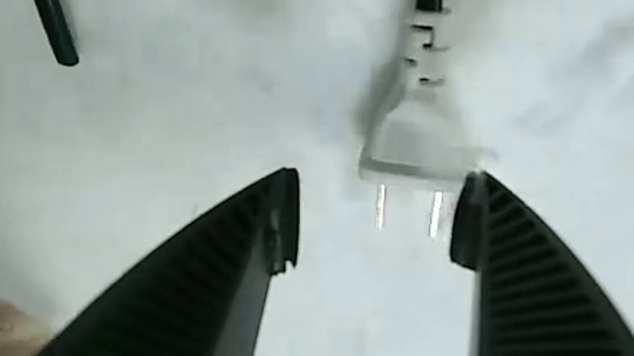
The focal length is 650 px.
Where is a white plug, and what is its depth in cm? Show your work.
Location: (416, 148)
Edge pixels: (380, 106), (463, 138)
Apparent span = √((463 − 380)² + (138 − 106)²) = 89 px
Actual span ≈ 2.1 cm
Depth = focal length × actual span / apparent span = 650 × 2.1 / 89 = 15.3 cm
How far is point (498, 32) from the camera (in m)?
0.139
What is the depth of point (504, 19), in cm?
13.7
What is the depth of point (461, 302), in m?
0.178
